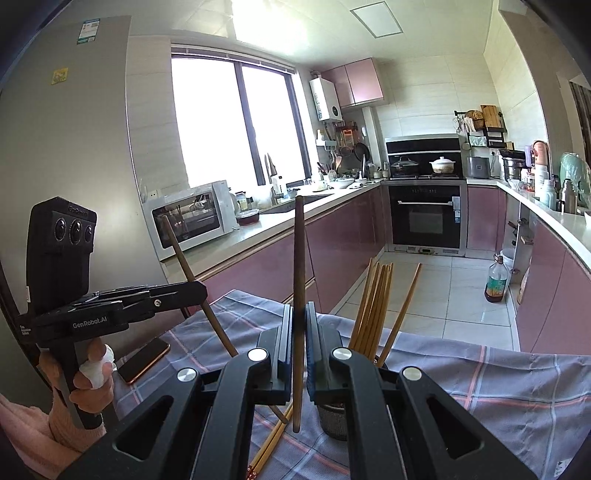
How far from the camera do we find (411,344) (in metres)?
0.327

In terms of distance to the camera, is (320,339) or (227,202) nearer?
(320,339)

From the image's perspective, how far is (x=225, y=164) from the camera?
1.554 metres

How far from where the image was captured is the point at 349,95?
2155 millimetres

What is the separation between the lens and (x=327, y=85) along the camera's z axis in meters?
2.071

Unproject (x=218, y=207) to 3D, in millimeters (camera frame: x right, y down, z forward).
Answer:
(-342, -210, 930)

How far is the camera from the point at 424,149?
6.718ft

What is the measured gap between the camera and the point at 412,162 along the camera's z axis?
2053mm

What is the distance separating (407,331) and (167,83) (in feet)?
7.226

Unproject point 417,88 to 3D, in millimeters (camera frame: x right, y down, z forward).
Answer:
(1419, -1978, 1842)

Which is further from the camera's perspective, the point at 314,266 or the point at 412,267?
the point at 412,267

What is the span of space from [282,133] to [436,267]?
201.6 cm

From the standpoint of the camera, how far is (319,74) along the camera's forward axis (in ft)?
6.694

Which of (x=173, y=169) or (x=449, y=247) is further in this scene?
(x=449, y=247)

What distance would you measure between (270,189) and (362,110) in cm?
183.1

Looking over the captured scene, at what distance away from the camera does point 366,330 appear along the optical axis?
240 millimetres

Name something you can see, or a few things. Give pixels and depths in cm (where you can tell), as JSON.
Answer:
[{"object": "plaid cloth", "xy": [499, 388]}, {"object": "oil bottle", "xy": [497, 283]}, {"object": "mesh holder", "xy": [334, 421]}, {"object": "microwave", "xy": [192, 222], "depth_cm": 88.0}, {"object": "phone", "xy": [144, 360], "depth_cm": 38.7}]

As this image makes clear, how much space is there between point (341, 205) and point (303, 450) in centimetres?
146.0
